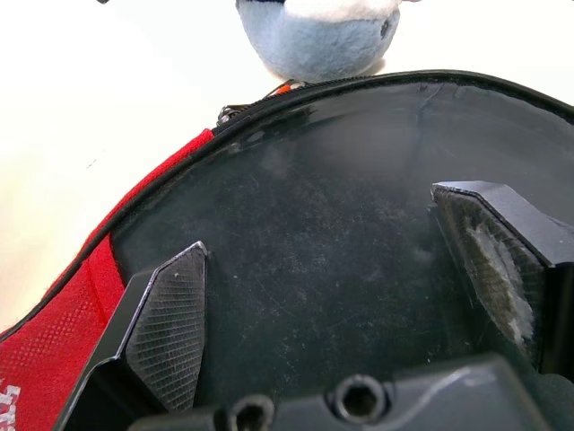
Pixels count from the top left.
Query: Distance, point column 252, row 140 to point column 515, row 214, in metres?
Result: 0.088
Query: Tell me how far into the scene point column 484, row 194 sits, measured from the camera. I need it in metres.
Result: 0.079
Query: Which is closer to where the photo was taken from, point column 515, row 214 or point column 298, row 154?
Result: point column 515, row 214
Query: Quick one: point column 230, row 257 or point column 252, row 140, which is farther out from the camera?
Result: point column 252, row 140
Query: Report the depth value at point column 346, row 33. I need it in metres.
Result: 0.145
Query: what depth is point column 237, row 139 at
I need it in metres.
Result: 0.131
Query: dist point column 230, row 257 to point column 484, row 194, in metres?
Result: 0.071
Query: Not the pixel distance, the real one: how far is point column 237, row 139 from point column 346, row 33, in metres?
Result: 0.066
